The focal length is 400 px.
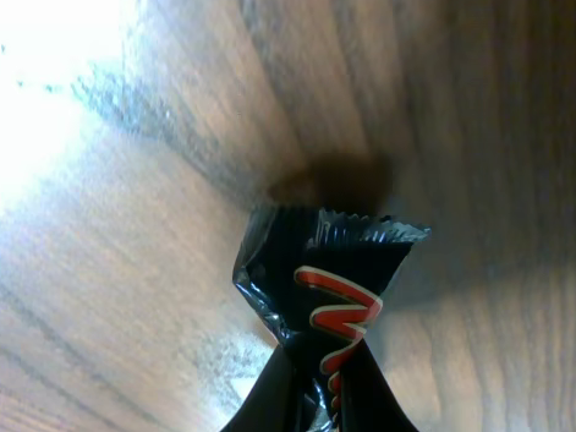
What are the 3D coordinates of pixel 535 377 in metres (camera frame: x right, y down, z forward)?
(0.089, 0.058, 0.135)

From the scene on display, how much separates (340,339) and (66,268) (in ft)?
0.193

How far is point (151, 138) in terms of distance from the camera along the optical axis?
7.0cm

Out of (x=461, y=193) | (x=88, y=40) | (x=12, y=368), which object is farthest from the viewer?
(x=12, y=368)

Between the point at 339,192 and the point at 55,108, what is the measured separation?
0.167 feet

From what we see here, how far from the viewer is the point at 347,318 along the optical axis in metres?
0.072

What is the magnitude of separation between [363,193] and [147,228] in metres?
0.044

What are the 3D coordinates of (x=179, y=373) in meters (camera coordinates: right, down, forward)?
(-0.030, 0.044, 0.113)

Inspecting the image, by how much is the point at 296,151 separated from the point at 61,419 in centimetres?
11.1

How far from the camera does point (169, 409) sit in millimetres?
125

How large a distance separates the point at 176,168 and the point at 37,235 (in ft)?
0.105

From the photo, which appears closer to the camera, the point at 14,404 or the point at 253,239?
the point at 253,239

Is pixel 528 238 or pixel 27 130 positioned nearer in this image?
pixel 27 130

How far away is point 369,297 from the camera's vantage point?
7.2 cm

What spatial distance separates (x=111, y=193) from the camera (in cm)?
7.6

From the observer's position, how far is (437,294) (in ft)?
0.335

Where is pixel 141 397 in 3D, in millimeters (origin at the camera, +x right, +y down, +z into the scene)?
(-43, 53, 119)

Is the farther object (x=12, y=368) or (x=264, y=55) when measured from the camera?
(x=12, y=368)

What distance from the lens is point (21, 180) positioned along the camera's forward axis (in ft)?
0.240

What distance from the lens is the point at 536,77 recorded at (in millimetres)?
68

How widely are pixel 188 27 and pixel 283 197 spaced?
1.34 inches

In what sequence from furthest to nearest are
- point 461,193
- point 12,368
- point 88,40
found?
point 12,368
point 461,193
point 88,40

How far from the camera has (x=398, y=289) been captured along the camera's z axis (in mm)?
99
